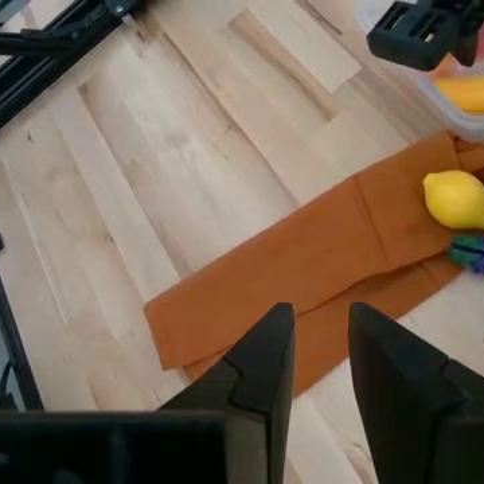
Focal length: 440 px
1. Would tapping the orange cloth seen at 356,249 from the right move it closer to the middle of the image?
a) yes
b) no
a
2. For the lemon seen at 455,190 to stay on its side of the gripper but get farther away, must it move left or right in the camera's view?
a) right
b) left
a
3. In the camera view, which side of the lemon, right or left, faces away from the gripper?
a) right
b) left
a
